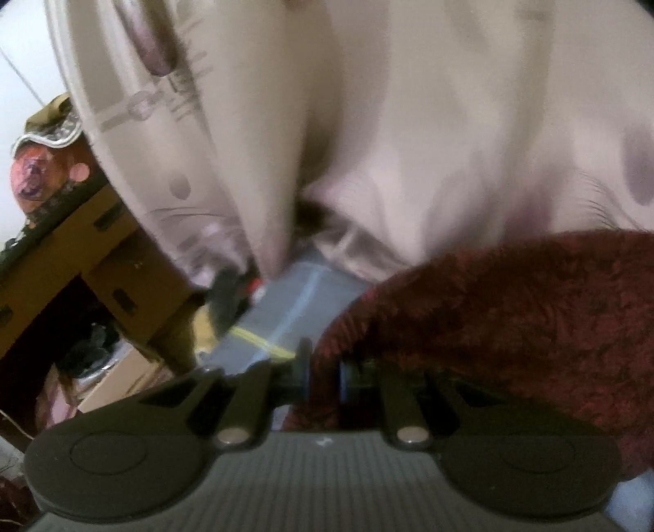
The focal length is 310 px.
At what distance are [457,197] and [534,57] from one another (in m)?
0.119

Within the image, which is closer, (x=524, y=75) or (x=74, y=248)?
(x=524, y=75)

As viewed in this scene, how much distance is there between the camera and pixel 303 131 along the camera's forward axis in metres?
0.292

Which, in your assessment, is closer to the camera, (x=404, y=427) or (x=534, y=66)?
(x=404, y=427)

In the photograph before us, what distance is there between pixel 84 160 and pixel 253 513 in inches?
33.09

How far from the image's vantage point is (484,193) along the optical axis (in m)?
0.190

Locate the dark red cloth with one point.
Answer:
[511, 327]

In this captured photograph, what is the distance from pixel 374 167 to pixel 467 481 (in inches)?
10.24

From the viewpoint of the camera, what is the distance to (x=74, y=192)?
1.780 ft

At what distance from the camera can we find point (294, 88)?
25.9 centimetres

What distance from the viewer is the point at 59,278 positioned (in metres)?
0.529

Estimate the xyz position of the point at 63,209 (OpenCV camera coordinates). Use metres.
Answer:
(-0.617, -0.148, 0.525)

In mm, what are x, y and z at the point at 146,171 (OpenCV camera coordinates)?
(-364, -209, 540)

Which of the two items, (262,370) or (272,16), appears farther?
(272,16)

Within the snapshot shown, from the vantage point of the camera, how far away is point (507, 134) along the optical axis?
0.157 meters

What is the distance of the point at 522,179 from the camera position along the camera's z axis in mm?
181

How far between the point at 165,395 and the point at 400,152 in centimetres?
23.8

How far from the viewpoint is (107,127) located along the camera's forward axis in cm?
51.2
